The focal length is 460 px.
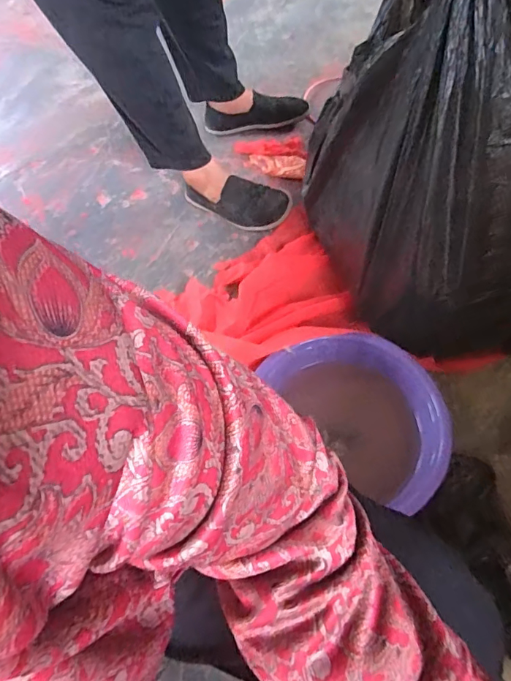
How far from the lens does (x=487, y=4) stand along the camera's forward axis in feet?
1.55

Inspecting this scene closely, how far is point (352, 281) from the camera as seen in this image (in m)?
0.83

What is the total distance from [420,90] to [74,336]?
1.998 ft

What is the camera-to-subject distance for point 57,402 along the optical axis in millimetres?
114

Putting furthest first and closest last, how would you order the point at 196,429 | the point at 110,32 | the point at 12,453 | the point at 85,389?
the point at 110,32, the point at 196,429, the point at 85,389, the point at 12,453

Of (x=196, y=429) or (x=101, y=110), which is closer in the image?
(x=196, y=429)

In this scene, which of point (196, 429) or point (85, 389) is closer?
point (85, 389)

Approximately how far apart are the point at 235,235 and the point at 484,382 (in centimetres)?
57.5

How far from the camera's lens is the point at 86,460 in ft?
0.39

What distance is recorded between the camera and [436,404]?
0.68 m

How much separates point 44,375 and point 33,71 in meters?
1.71

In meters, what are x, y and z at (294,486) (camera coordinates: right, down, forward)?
(0.019, 0.070, 0.229)

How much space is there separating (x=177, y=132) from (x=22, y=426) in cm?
88.9

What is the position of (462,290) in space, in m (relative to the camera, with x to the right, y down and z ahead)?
(0.319, -0.081, 0.699)

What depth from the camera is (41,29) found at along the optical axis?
1.41 metres

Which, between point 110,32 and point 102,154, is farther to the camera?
point 102,154

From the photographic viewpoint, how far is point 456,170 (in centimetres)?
58.5

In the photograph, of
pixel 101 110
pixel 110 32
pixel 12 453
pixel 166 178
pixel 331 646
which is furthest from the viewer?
pixel 101 110

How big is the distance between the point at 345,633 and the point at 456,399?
0.64m

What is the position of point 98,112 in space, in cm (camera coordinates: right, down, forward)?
(-44.3, -64.7, 124.5)

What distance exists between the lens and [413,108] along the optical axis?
586 millimetres

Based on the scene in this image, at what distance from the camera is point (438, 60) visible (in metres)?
0.53

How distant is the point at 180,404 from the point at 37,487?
2.65 inches
